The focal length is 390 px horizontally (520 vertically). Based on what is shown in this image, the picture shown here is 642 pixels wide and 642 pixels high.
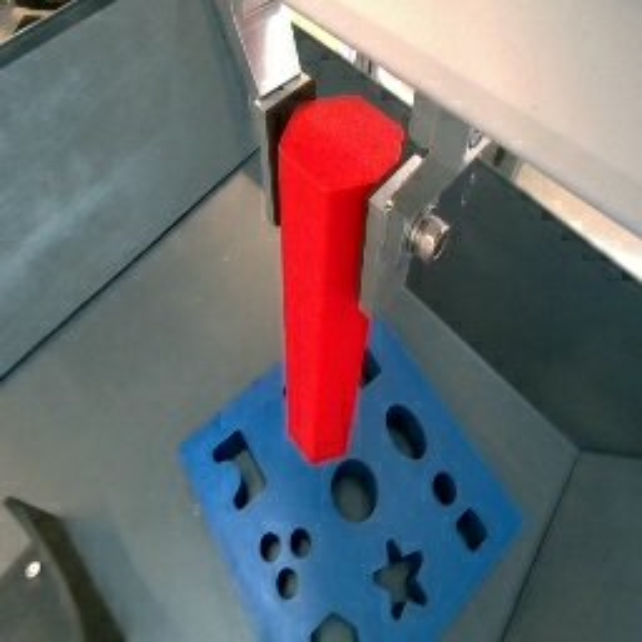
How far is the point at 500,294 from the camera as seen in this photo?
41.9 centimetres

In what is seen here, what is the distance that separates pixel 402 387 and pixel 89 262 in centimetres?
39.2

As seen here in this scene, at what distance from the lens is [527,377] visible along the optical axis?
1.416 feet

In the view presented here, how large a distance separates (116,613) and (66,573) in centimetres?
5.8

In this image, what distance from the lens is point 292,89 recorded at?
0.132m

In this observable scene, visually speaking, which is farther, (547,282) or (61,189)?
(61,189)

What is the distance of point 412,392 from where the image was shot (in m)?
0.392

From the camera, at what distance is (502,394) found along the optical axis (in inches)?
17.48

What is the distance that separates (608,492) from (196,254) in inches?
19.60

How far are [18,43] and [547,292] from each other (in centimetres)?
60.6

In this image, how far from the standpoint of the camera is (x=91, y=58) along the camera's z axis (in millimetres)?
474

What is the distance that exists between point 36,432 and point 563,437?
577 millimetres

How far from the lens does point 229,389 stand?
1.462ft

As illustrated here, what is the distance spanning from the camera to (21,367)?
454mm

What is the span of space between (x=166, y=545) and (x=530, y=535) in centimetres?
36.2

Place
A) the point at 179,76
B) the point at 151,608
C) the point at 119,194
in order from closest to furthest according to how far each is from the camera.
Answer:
the point at 151,608
the point at 119,194
the point at 179,76

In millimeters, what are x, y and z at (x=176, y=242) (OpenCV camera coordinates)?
(-184, -80, 524)

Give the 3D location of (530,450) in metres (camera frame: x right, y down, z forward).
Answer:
(0.235, 0.105, 0.421)

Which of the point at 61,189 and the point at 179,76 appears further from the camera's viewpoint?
the point at 179,76

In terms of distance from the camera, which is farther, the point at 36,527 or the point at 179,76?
the point at 179,76

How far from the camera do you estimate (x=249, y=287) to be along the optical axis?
1.635 feet

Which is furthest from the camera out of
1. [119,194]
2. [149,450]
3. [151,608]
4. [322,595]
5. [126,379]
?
[119,194]

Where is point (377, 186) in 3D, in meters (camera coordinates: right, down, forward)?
(0.019, -0.030, 0.118)
